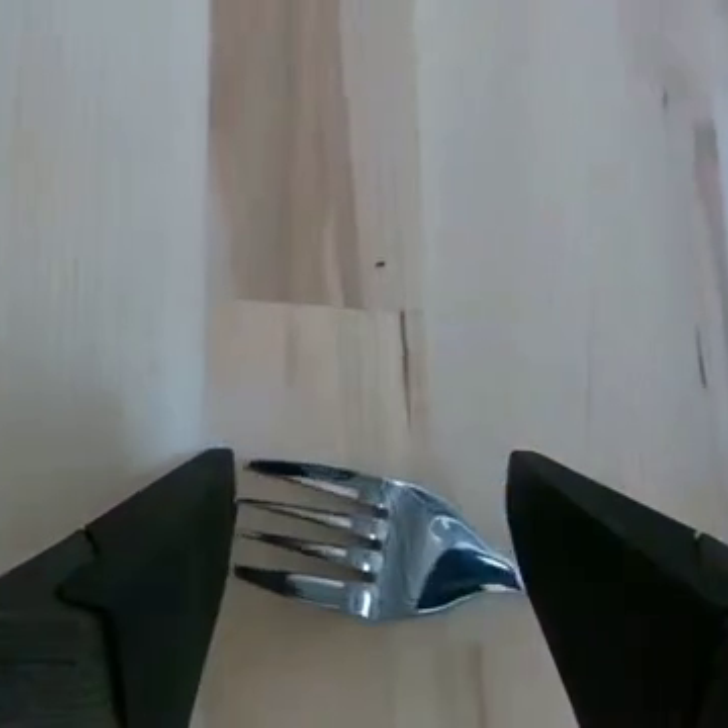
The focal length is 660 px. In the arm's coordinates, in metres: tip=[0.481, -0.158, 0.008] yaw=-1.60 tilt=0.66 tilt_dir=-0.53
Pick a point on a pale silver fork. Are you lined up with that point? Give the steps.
Pale silver fork: pixel (367, 551)
Where the gripper would land if it went straight down: (362, 479)
Gap right in the image ≈ 0.000 m
Gap up in the image ≈ -0.012 m
Image right, in the arm's axes = (cos(yaw), sin(yaw)) = (cos(-1.60), sin(-1.60)) = (-0.029, -1.000)
Image up, in the arm's axes = (-sin(yaw), cos(yaw)) = (1.000, -0.029)
Move = gap right · image right + gap up · image up = 0.000 · (-0.029, -1.000) + (-0.012) · (1.000, -0.029) = (-0.012, 0.000) m
Goal = tip + move = (0.481, -0.158) + (-0.012, 0.000) = (0.469, -0.158) m
Distance to move = √((-0.012)² + 0.000²) = 0.012 m
Lined up (within 0.02 m)? 0.012 < 0.02, so yes
